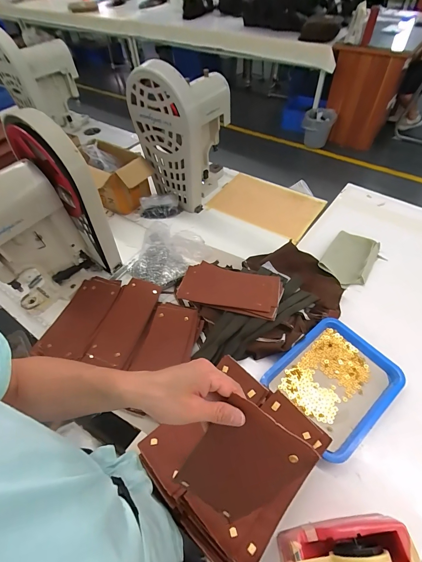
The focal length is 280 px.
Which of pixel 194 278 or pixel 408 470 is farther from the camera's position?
pixel 194 278

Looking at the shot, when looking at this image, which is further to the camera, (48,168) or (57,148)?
(48,168)

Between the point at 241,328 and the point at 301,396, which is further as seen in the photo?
the point at 241,328

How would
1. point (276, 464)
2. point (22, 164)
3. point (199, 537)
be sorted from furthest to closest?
point (22, 164) > point (199, 537) > point (276, 464)

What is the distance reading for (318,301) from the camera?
77.0 centimetres

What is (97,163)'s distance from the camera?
0.989m

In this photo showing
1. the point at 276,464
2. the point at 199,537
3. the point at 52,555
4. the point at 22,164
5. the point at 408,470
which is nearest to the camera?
the point at 52,555

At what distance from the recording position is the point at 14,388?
37.0 centimetres

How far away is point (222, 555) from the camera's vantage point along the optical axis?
1.484 ft

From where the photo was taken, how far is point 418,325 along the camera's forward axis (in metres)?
0.754

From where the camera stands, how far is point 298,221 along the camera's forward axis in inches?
39.76

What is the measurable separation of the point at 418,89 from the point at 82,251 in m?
2.524

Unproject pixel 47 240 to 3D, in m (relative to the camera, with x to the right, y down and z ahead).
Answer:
(-0.449, -0.110, 0.775)

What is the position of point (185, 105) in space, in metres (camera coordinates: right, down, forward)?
(-0.074, -0.508, 0.817)

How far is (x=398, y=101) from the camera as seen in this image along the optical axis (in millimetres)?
2065

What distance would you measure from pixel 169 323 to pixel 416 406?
24.16 inches

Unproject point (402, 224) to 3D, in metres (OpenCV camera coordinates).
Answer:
(0.656, -0.193, 0.970)

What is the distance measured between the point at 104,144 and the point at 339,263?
0.918 m

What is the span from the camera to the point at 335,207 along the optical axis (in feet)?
3.378

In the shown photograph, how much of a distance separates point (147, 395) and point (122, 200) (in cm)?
87.9

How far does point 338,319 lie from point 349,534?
436 mm

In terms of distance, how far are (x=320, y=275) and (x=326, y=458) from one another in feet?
1.515

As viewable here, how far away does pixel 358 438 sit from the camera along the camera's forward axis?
57.6cm
